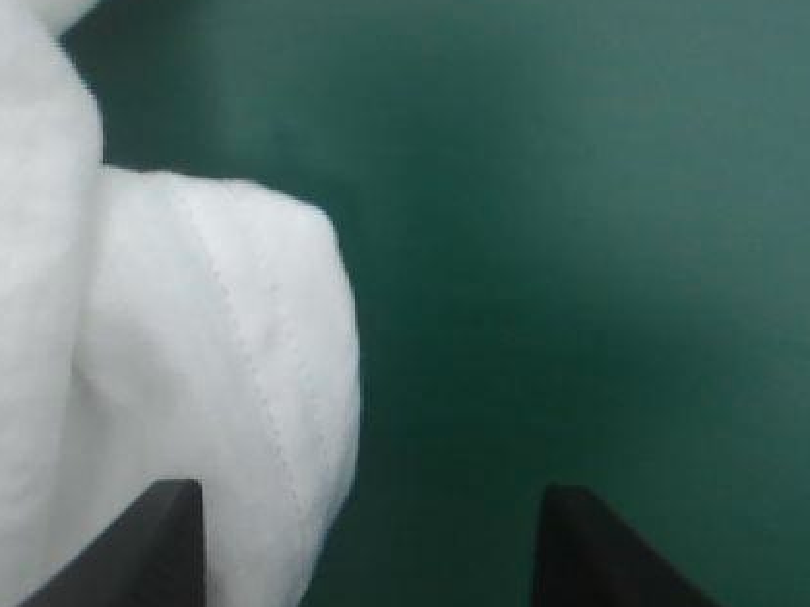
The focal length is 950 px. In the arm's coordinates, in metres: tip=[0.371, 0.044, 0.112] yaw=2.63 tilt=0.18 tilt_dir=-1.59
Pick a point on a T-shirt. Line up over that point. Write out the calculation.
T-shirt: at (223, 363)
Spot straight below the gripper: (383, 460)
Error right in the picture ≈ -0.019 m
Error up in the picture ≈ 0.024 m
Picture right, in the arm's axes = (cos(yaw), sin(yaw)) = (cos(2.63), sin(2.63)) = (-0.872, 0.490)
Picture up, in the arm's axes = (-sin(yaw), cos(yaw)) = (-0.490, -0.872)
Move = error right × picture right + error up × picture up = -0.019 × (-0.872, 0.490) + 0.024 × (-0.490, -0.872) = (0.005, -0.030) m
New position = tip + move = (0.371, 0.044) + (0.005, -0.030) = (0.376, 0.014) m
Length of the move = √(0.005² + (-0.030)²) = 0.030 m
Already lined up (within 0.02 m)? 0.030 ≥ 0.02, so no
